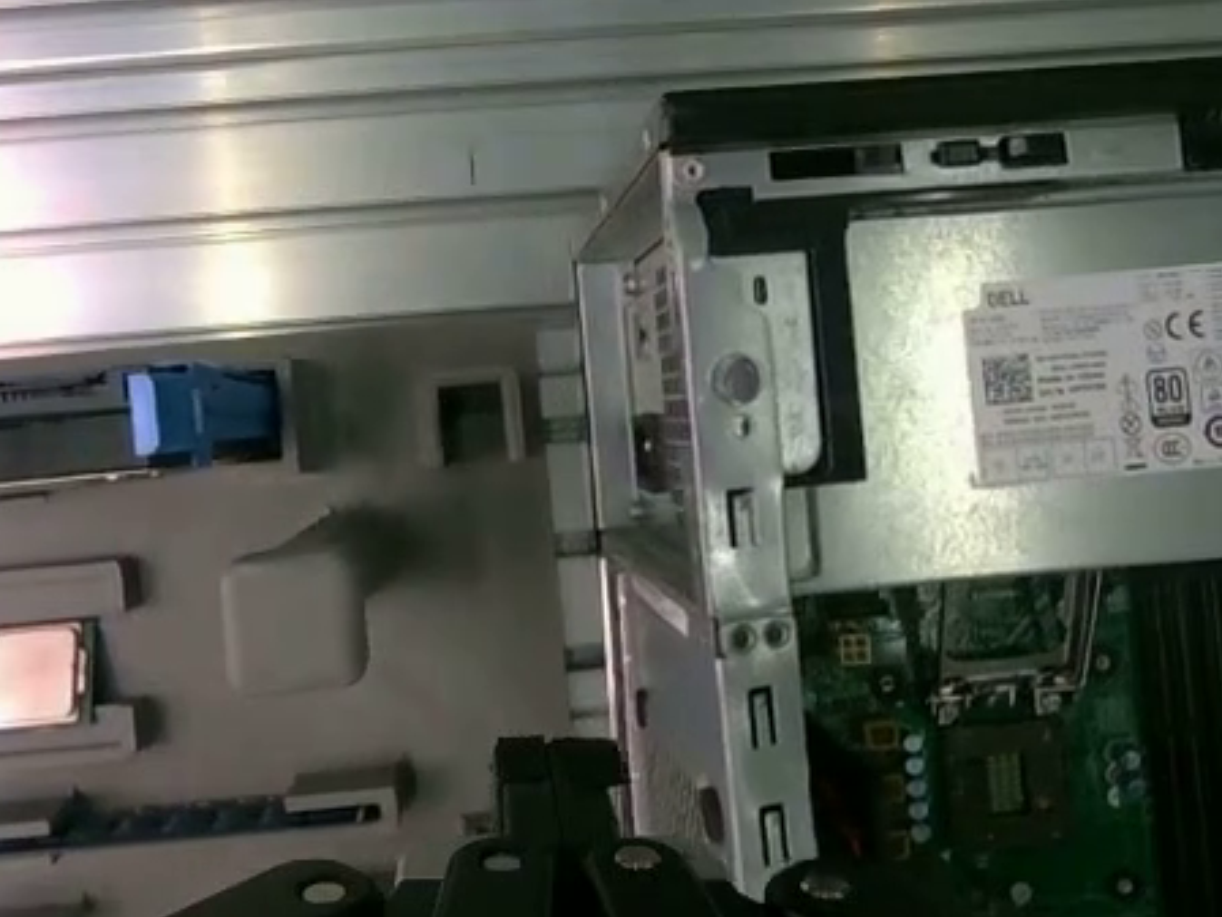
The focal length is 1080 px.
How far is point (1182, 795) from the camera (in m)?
0.357
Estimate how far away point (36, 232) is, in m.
0.379
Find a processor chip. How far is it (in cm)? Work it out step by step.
Position in the image: (36, 665)
Edges: (38, 624), (38, 727)
Span in the image = 727 - 624 = 103 px
Physical span ≈ 3.3 cm
Depth = focal length * physical span / span in the image = 1080 * 3.3 / 103 = 34.6 cm
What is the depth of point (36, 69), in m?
0.382
